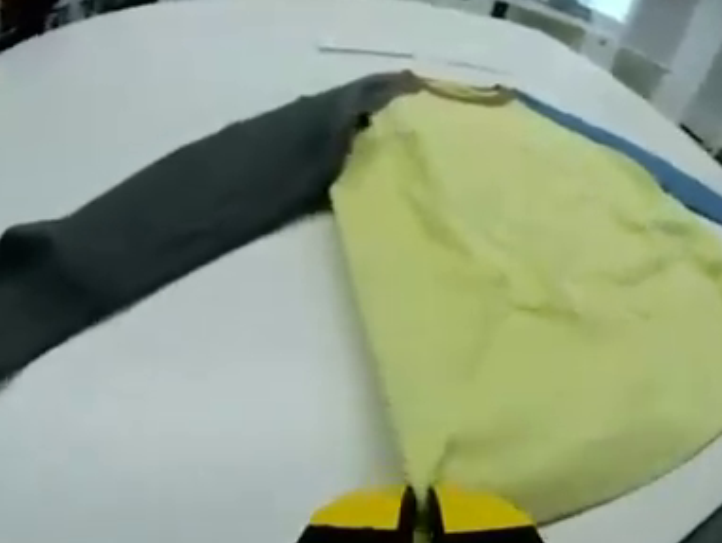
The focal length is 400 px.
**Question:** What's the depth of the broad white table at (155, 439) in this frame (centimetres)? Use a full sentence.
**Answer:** The broad white table at (155, 439) appears at a camera distance of 13.3 centimetres.

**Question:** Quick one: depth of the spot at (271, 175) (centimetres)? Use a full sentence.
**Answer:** Measured from the camera, the spot at (271, 175) is 24.6 centimetres away.

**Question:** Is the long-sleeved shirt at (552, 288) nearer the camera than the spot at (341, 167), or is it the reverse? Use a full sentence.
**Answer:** Looking at the long-sleeved shirt at (552, 288) and the spot at (341, 167), the camera sits closer to the long-sleeved shirt at (552, 288).

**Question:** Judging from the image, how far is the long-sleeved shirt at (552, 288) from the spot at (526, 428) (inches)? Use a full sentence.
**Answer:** The real-world distance between the long-sleeved shirt at (552, 288) and the spot at (526, 428) is approximately 3.5 inches.

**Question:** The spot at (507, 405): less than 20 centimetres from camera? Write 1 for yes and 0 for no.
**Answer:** 1

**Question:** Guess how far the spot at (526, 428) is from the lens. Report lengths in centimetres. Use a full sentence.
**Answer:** The spot at (526, 428) sits 13.6 centimetres from the camera.

